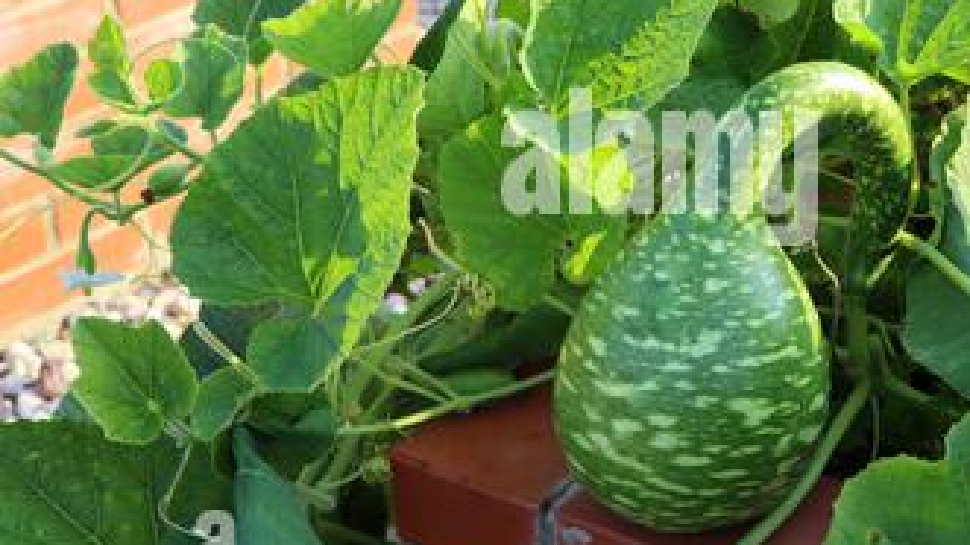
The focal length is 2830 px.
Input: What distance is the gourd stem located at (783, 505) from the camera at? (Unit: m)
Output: Around 1.725 m
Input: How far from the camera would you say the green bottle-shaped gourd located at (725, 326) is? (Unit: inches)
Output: Around 64.8 in
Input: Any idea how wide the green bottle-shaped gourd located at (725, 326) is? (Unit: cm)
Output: Around 14.0 cm
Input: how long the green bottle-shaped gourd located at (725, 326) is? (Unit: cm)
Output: Around 29.3 cm
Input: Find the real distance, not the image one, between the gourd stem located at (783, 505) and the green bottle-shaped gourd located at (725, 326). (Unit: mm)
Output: Around 143 mm
